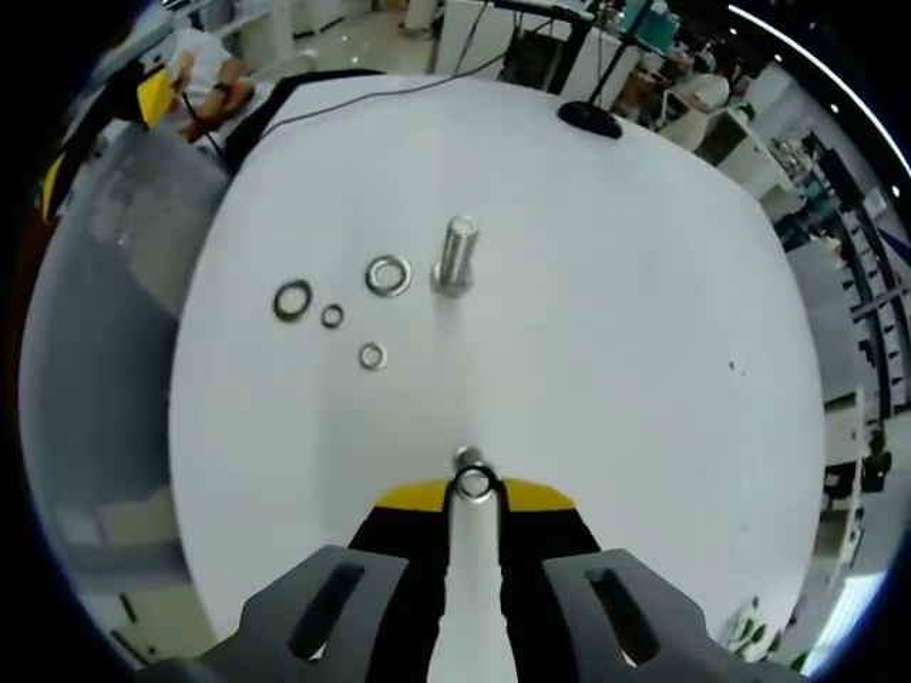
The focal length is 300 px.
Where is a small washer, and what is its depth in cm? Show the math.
Position in the image: (387, 262)
Edges: (366, 276), (412, 276)
Apparent size = 412 - 366 = 46 px
Physical size ~ 3.5 cm
Distance from the camera = focal length * physical size / apparent size = 300 * 3.5 / 46 = 22.8 cm
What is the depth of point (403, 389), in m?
0.199
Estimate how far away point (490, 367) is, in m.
0.213
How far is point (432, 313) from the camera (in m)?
0.217
